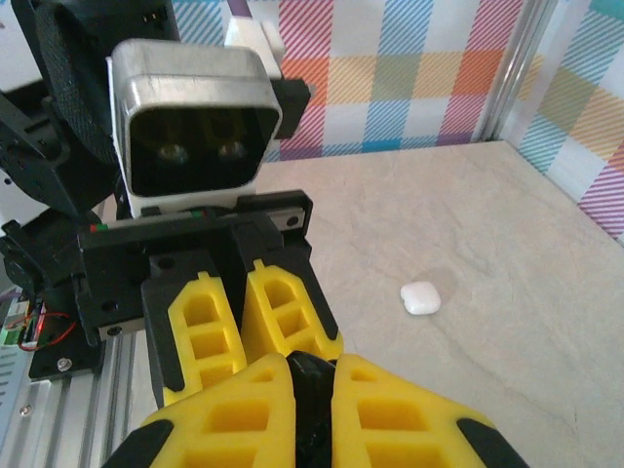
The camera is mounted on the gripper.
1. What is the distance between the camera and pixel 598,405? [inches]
16.0 in
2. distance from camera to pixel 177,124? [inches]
3.8 in
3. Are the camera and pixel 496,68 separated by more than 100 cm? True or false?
false
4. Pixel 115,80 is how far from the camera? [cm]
9.4 cm
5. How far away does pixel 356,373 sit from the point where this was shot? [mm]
82 mm
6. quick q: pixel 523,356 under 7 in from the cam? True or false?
false
